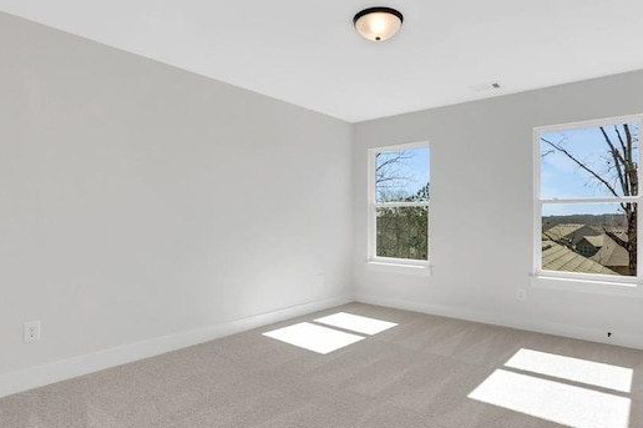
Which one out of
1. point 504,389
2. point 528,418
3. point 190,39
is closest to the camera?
point 528,418

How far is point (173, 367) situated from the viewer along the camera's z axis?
3.16 m

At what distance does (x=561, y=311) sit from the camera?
3798 millimetres

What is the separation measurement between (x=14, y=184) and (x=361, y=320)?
338 cm

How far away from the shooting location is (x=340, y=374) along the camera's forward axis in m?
2.93

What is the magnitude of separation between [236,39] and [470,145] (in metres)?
2.79

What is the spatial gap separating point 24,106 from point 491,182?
166 inches

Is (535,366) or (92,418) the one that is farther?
(535,366)

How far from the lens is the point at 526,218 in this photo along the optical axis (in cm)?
406

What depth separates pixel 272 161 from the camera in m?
4.53

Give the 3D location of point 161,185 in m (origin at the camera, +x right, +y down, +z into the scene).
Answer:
(-1.41, -0.25, 3.60)

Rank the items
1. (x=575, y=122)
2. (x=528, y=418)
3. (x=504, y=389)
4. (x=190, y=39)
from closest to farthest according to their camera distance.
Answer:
(x=528, y=418)
(x=504, y=389)
(x=190, y=39)
(x=575, y=122)

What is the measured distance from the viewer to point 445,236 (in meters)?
4.69

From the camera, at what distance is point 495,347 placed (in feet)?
11.3

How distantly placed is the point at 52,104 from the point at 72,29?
57 cm

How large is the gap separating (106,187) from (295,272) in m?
2.25

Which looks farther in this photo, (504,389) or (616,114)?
(616,114)

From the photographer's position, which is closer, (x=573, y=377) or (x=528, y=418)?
(x=528, y=418)

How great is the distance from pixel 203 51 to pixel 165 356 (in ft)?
8.46

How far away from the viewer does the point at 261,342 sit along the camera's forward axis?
375cm

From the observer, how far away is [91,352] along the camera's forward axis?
3.11m

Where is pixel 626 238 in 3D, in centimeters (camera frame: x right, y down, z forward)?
(290, 24, 357)

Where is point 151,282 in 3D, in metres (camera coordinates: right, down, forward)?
(-1.47, 0.60, 3.49)
